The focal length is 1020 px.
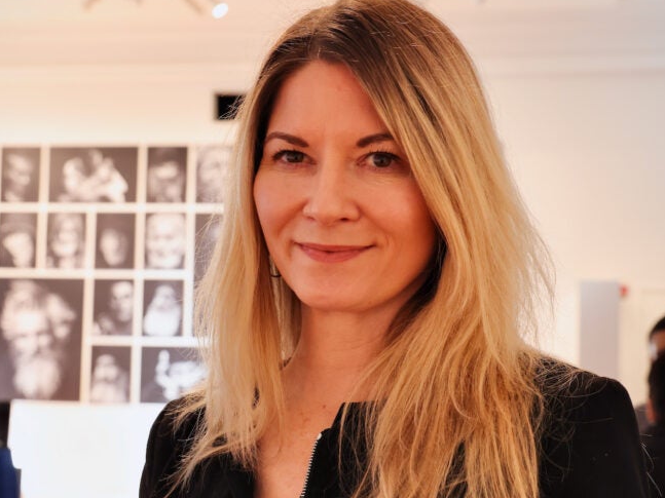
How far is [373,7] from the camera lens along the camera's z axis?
181 centimetres

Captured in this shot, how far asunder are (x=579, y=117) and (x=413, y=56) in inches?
300

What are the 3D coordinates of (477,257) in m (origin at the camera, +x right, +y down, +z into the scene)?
(0.24, 0.01, 1.71)

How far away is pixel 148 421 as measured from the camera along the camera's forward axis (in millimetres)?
9235

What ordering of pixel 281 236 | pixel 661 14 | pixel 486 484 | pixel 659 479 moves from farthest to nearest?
1. pixel 661 14
2. pixel 659 479
3. pixel 281 236
4. pixel 486 484

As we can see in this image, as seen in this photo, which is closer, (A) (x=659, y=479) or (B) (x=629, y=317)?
(A) (x=659, y=479)

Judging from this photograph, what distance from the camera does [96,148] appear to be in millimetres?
9472

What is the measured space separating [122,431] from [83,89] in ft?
10.6

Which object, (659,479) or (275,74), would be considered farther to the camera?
(659,479)

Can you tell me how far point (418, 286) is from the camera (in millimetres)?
1901

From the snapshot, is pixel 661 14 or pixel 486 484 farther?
pixel 661 14

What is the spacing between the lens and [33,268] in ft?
31.2

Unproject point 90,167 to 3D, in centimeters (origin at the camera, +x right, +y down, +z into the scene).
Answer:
(-227, -76, 948)

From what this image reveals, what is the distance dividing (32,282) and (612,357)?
17.4ft

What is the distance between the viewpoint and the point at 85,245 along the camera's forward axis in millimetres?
9446

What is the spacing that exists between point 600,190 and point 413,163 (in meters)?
7.59

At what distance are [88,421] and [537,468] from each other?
8.28 m

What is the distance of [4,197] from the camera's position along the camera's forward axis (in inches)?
376

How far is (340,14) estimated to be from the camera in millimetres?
1847

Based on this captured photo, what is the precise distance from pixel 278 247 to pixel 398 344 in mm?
285

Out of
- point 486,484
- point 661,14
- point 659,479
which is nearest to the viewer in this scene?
point 486,484

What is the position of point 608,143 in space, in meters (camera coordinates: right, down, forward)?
(2.41, -0.92, 8.98)

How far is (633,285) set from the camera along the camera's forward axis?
8.87 m
